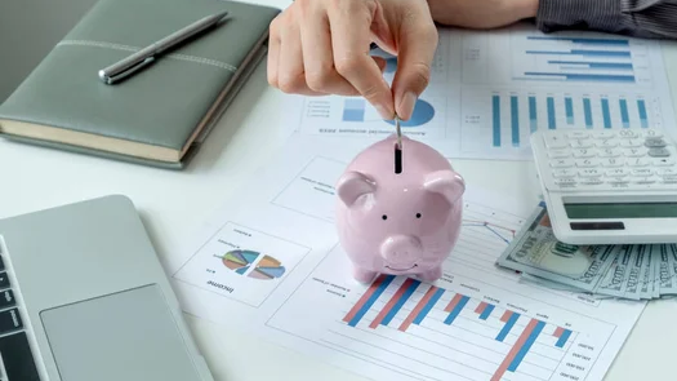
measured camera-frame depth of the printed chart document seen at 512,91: 113.1 centimeters.
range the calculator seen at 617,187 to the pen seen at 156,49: 36.5 centimeters.
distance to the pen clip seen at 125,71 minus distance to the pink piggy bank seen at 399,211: 18.6 centimeters.
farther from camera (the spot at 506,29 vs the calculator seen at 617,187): The spot at 506,29.
